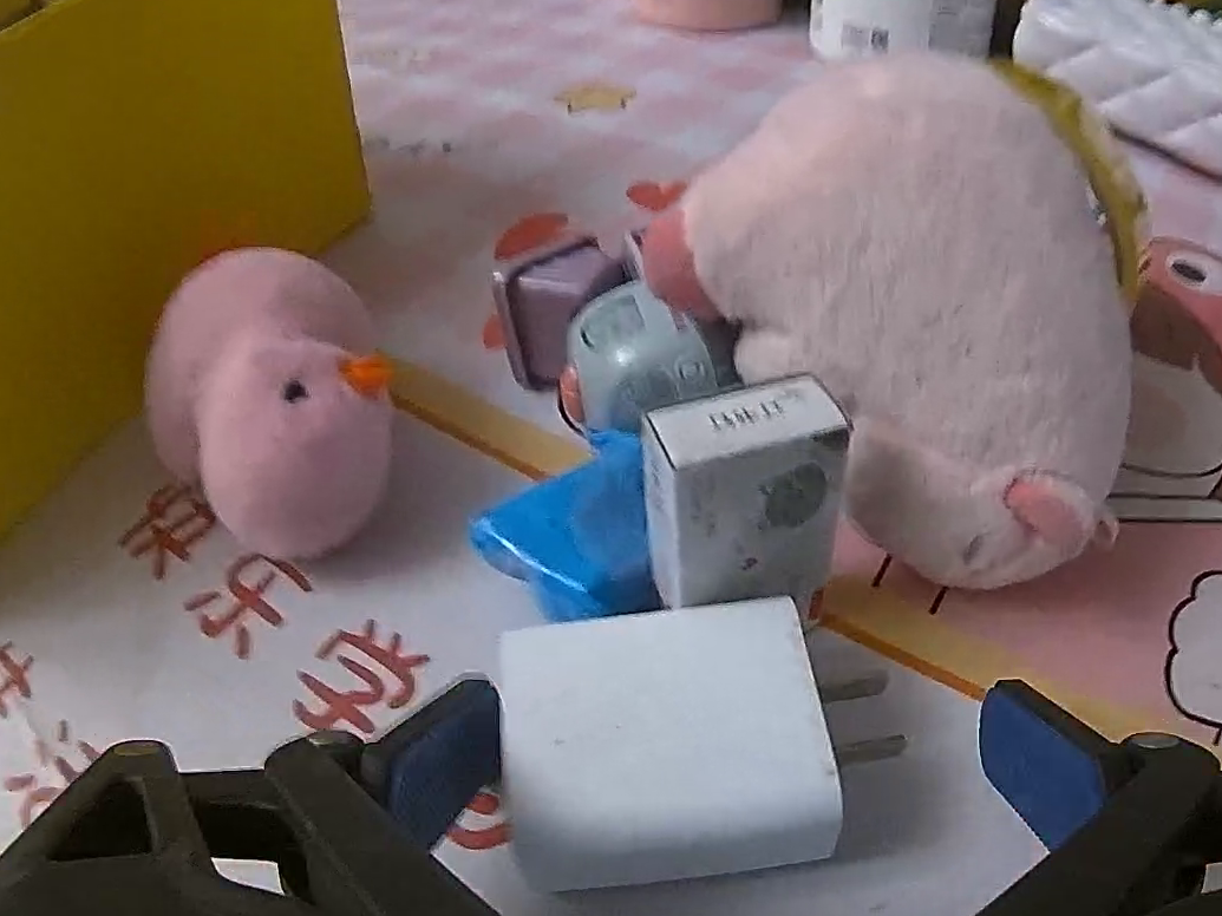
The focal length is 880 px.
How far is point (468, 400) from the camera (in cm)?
22.2
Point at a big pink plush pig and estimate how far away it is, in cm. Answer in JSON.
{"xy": [920, 338], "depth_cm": 14.7}
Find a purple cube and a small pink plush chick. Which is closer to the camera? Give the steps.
Purple cube: at (542, 301), depth ≈ 20.3 cm
Small pink plush chick: at (278, 403), depth ≈ 16.0 cm
Comparison: 16.0 < 20.3
Closer: small pink plush chick
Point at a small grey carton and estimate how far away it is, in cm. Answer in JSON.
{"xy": [744, 501], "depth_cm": 14.1}
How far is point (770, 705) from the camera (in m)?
0.135
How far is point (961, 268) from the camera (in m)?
0.142
